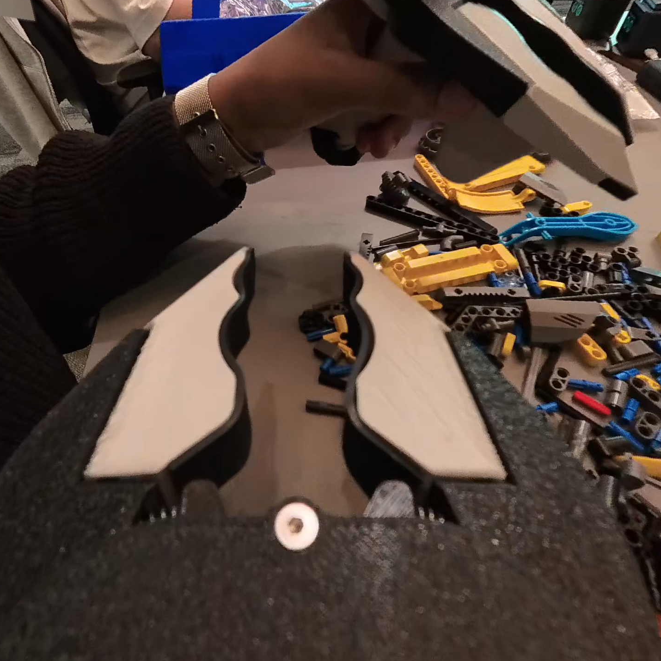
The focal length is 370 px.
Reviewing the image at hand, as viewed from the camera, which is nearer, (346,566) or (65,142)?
(346,566)

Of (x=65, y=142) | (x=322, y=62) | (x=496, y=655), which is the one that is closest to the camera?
(x=496, y=655)

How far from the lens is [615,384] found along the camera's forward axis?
204mm

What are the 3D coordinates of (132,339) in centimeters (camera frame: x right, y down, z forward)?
(-4.9, 0.1, 8.8)

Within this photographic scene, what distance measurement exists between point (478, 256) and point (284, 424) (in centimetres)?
17.1

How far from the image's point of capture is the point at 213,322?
0.309 ft

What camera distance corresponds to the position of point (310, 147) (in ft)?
1.155

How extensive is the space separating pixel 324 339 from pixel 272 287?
59 mm

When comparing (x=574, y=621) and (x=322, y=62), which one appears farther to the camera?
(x=322, y=62)

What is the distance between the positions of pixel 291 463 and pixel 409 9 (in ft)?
0.640

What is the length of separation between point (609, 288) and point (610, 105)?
10.9cm

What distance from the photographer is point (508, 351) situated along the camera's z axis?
21.5 cm

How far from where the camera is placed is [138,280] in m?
0.247

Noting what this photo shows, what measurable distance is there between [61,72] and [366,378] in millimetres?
1070

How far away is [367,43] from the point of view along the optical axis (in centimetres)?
16.2

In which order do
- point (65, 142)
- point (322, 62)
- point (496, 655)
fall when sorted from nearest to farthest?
point (496, 655) → point (322, 62) → point (65, 142)

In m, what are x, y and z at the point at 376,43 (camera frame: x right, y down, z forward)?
(0.021, -0.135, 0.161)

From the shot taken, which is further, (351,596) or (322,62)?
(322,62)

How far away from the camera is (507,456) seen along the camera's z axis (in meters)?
0.071

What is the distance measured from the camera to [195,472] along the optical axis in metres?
0.067

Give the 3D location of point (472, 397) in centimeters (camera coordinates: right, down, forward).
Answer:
(2.8, 1.3, 8.0)

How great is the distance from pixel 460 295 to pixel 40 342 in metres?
0.245

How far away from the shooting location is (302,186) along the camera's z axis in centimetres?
31.5
